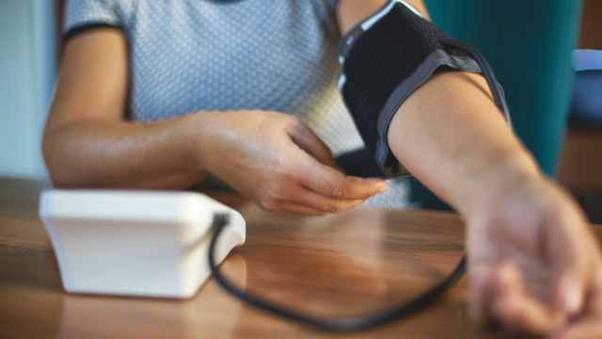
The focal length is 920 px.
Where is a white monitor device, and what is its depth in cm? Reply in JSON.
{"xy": [135, 240], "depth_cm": 64.6}
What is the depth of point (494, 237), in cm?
60.5
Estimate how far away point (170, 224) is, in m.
0.633
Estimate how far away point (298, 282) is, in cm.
68.7
